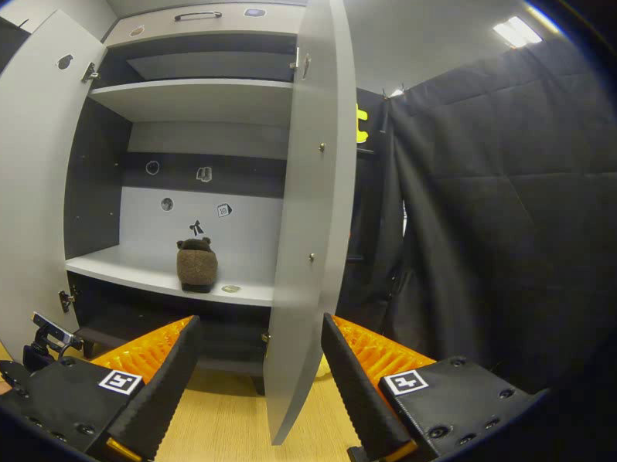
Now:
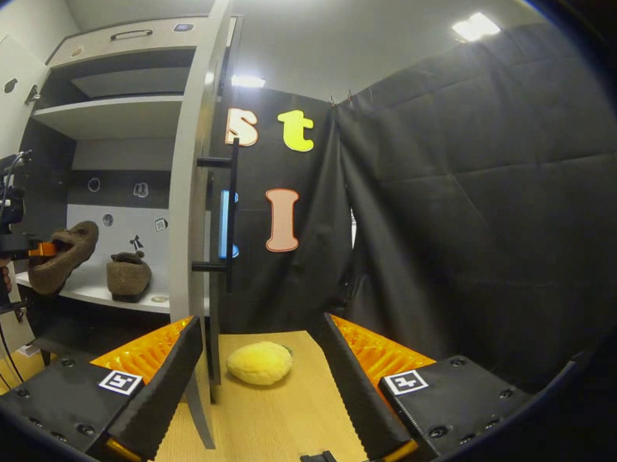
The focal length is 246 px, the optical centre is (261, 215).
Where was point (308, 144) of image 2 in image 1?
[363, 135]
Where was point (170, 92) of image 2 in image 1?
[238, 76]
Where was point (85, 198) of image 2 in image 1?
[142, 181]
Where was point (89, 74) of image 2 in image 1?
[147, 55]
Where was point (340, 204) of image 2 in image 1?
[392, 198]
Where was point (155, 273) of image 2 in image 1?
[220, 261]
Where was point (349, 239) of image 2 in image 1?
[400, 233]
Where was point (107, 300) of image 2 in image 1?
[174, 289]
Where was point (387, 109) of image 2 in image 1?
[443, 106]
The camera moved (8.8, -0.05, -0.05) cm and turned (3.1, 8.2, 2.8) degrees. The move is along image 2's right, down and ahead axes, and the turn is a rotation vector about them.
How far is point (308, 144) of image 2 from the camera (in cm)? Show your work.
In image 1: (363, 135)
Lens distortion: too large to triangulate
Estimated depth ≈ 115.0 cm
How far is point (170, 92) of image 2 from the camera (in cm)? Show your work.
In image 1: (238, 76)
Lens distortion: too large to triangulate
Estimated depth ≈ 63.8 cm
